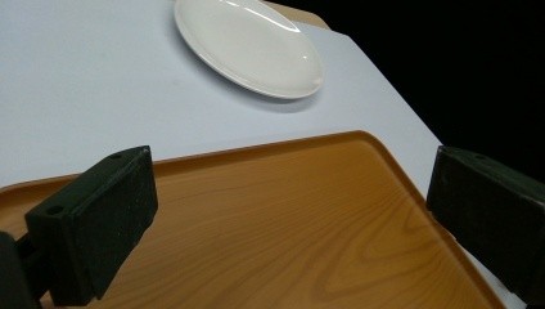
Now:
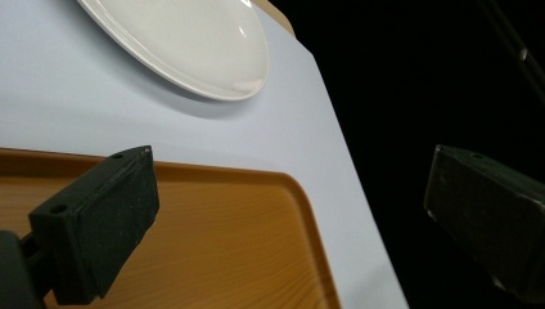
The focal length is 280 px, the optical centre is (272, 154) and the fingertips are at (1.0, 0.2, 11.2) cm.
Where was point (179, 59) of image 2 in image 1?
[266, 83]
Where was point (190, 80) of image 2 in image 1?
[273, 90]
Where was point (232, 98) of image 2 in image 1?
[304, 95]
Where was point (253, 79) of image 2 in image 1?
[315, 78]
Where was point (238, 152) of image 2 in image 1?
[322, 127]
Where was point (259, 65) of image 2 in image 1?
[315, 69]
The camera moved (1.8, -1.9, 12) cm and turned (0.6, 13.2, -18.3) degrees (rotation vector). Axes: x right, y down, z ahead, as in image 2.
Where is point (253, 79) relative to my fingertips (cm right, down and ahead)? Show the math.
Same point in image 1: (315, 78)
Lens distortion: small
Without the rotation = (315, 78) rotated by (-0.6, -13.2, 18.3) degrees = (272, 89)
Shift in x = 272 - 253 = 19 px
Pixels from centre = 272 - 272 = 0 px
Depth = (focal length * move right - pixels from centre * move ahead) / shift = (280 * 1.8 - 0 * 12) / 19 = (504 - 0) / 19 = 504 / 19 = 26.5 cm
Right of the camera = (x - centre x) * depth / focal length = (253 - 272) * 26.5 / 280 = -1.8 cm
Down from the camera = (y - centre y) * depth / focal length = (79 - 154) * 26.5 / 280 = -7.1 cm
Offset = (right, down, depth) - fingertips = (-1.8, -7.1, 26.5) - (1.0, 0.2, 11.2) = (-2.8, -7.3, 15.3) cm
Between the fingers? no
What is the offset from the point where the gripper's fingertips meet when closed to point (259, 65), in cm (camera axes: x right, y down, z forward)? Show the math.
Same point in image 1: (315, 69)
Lens distortion: small
Without the rotation = (315, 69) rotated by (-0.6, -13.2, 18.3) degrees = (275, 81)
Shift in x = 275 - 259 = 16 px
Pixels from centre = 275 - 272 = 3 px
Depth = (focal length * move right - pixels from centre * move ahead) / shift = (280 * 1.8 - 3 * 12) / 16 = (504 - 36) / 16 = 468 / 16 = 29.2 cm
Right of the camera = (x - centre x) * depth / focal length = (259 - 272) * 29.2 / 280 = -1.4 cm
Down from the camera = (y - centre y) * depth / focal length = (65 - 154) * 29.2 / 280 = -9.3 cm
Offset = (right, down, depth) - fingertips = (-1.4, -9.3, 29.2) - (1.0, 0.2, 11.2) = (-2.4, -9.5, 18.0) cm
Between the fingers? no
